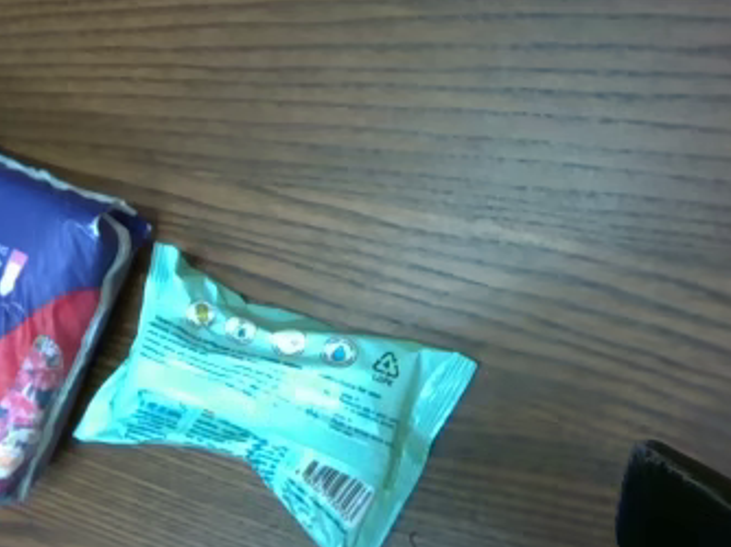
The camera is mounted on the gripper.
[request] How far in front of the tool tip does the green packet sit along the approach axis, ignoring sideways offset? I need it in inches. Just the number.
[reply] 5
